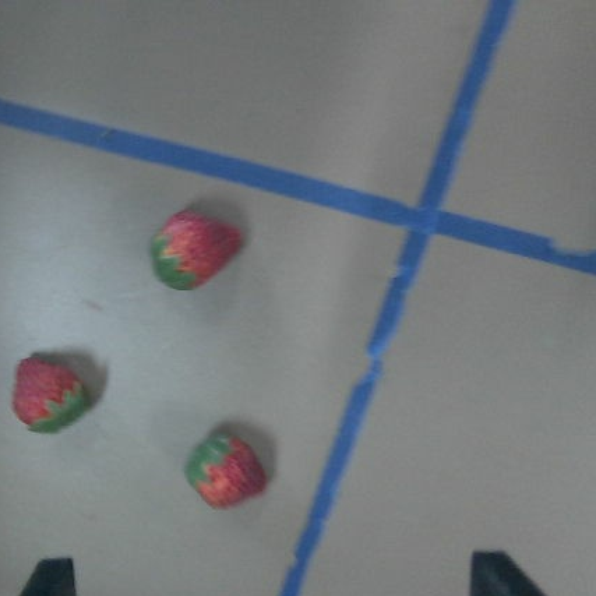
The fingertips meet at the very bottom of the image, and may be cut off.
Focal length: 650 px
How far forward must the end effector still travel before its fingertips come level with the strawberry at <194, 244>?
10.3 cm
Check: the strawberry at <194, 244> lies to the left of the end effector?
yes
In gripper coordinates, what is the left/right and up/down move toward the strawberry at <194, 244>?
left by 2.3 cm and up by 8.4 cm
